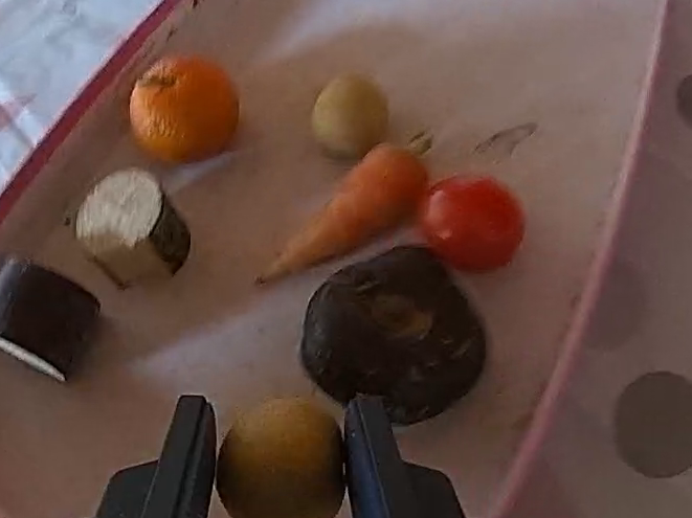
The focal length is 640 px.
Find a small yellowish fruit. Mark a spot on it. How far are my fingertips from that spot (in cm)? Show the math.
Where the fingertips would meet: pixel (284, 419), depth: about 12.9 cm
Small yellowish fruit: pixel (351, 115), depth: about 20.2 cm
Forward = object depth - fingertip depth = 20.2 - 12.9 = 7.3 cm
Right of the fingertips: about 2.2 cm
Down from the fingertips: about -7.7 cm
Distance = sqrt(forward^2 + right^2 + down^2) = sqrt(7.3^2 + 2.2^2 + (-7.7)^2) = 10.8 cm
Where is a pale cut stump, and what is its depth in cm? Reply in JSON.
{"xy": [133, 227], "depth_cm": 19.5}
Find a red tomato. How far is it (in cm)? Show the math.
Pixel: (471, 222)
Edge pixels: (419, 224), (526, 224)
Size in the image = 526 - 419 = 107 px
Physical size: about 3.0 cm
Distance from the camera = focal length * physical size / size in the image = 640 * 3.0 / 107 = 17.9 cm
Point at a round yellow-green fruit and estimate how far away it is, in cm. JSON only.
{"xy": [280, 468], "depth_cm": 10.3}
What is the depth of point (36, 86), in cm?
29.3
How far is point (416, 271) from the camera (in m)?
0.166
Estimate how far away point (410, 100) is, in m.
0.225
